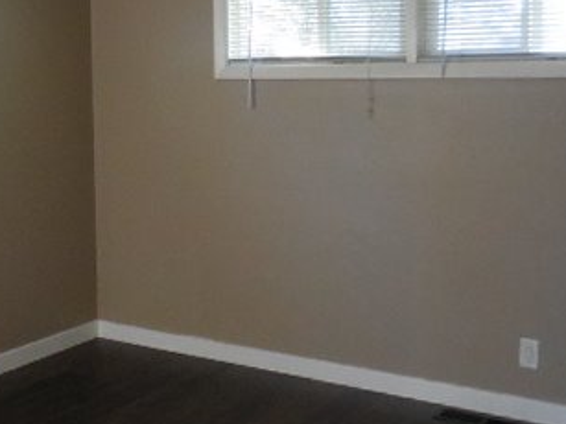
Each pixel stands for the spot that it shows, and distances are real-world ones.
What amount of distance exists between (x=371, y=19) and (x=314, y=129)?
56 centimetres

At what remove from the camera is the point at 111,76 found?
459 centimetres

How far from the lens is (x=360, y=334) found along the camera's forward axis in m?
4.08

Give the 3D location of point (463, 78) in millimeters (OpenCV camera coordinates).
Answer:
(744, -554, 3657)

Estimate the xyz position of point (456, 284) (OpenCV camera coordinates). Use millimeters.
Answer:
(732, 304, 3825)

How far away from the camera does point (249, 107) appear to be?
4.20m

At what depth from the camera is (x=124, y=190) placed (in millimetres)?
4661

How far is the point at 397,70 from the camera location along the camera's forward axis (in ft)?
12.4

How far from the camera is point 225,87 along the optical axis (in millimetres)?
4258

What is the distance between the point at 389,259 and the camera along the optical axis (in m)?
3.95

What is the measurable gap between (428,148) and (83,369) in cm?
197

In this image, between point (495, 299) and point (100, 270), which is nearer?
point (495, 299)

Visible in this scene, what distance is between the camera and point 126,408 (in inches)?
151

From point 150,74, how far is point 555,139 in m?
2.04

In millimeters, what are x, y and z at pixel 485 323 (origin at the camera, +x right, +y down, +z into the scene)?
(843, 460, 3782)

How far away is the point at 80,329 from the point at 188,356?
0.65 m

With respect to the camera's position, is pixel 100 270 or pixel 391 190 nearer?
pixel 391 190

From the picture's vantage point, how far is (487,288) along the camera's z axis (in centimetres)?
375

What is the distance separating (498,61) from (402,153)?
565mm

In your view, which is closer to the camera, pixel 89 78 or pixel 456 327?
pixel 456 327

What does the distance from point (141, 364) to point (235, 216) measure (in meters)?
0.87
